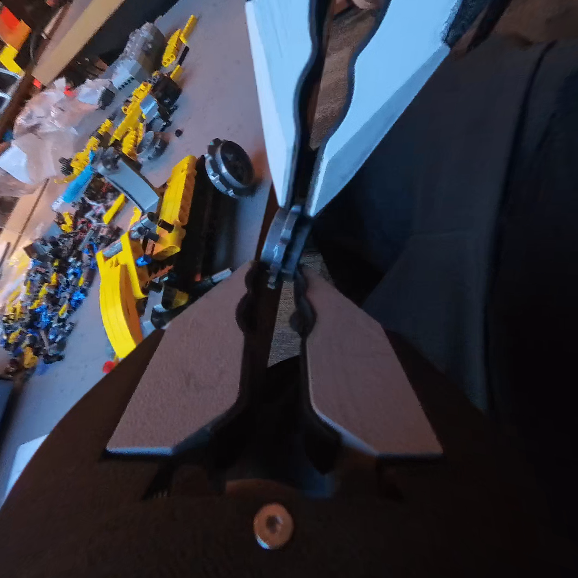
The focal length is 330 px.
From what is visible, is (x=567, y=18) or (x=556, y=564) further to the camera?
(x=567, y=18)

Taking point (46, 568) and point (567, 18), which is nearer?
point (46, 568)

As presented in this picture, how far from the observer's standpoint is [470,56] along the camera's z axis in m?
0.300

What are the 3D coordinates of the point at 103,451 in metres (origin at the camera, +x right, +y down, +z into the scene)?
(-0.036, 0.032, 0.062)

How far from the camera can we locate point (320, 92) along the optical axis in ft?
4.372

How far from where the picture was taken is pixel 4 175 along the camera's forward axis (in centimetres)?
48.0

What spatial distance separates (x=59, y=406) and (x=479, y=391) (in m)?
0.309

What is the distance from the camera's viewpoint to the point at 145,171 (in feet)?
1.161

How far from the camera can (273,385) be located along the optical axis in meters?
0.198

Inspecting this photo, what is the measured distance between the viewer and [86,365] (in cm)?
26.4

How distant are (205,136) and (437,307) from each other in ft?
0.811

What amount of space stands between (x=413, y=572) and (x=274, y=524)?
0.067 feet

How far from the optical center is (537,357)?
14.9 cm

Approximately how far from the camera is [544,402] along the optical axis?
0.462 feet

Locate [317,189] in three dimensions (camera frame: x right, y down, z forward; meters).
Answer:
(0.010, -0.036, 0.121)

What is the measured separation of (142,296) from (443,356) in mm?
181

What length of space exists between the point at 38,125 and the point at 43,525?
2.556 ft

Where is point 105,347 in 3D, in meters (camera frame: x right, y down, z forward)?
(-0.150, 0.048, 0.259)

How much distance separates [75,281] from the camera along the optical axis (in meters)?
0.331

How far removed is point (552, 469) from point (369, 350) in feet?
0.360
